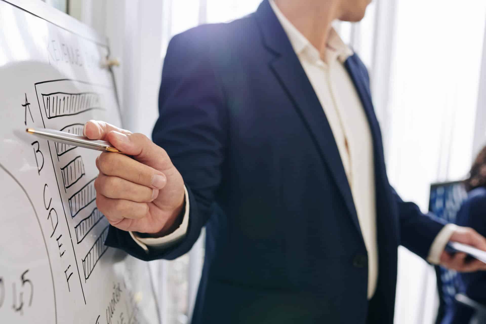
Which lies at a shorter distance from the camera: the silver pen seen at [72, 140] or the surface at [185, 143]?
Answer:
The silver pen seen at [72, 140].
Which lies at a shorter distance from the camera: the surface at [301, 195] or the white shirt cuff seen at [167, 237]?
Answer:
The white shirt cuff seen at [167, 237].
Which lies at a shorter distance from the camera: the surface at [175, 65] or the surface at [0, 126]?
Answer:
The surface at [0, 126].
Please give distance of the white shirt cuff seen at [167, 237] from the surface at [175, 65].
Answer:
10.7 in.
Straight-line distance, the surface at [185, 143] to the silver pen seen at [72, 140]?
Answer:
8.9 in.
